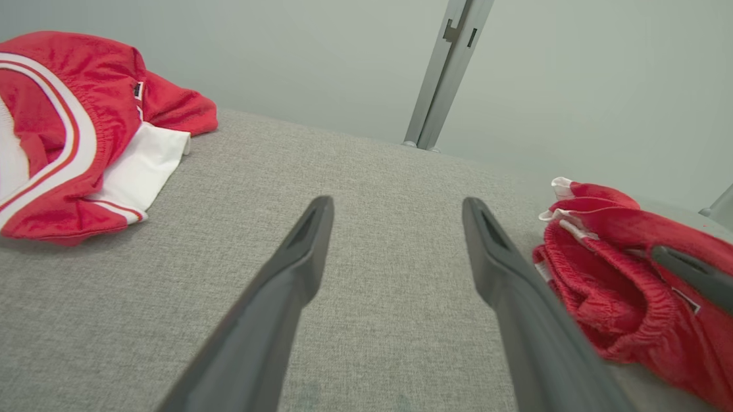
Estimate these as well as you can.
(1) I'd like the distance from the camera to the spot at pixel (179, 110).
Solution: Around 29.8 cm
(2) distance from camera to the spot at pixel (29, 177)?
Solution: Around 19.7 cm
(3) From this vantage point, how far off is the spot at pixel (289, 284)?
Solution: Around 7.6 cm
